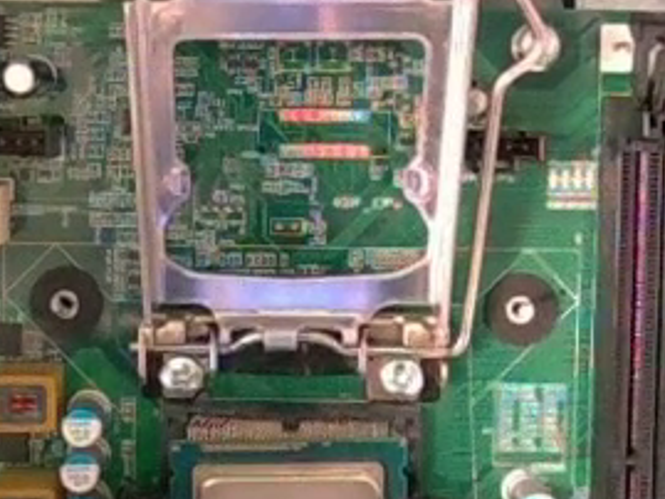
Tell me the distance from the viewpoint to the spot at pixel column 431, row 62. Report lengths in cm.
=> It's 13.9 cm away.
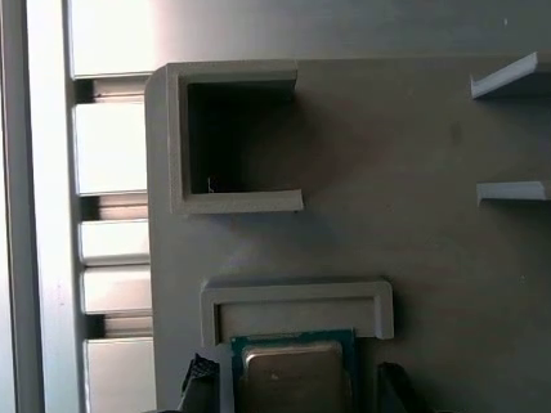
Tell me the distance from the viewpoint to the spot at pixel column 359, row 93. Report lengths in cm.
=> It's 16.5 cm away.
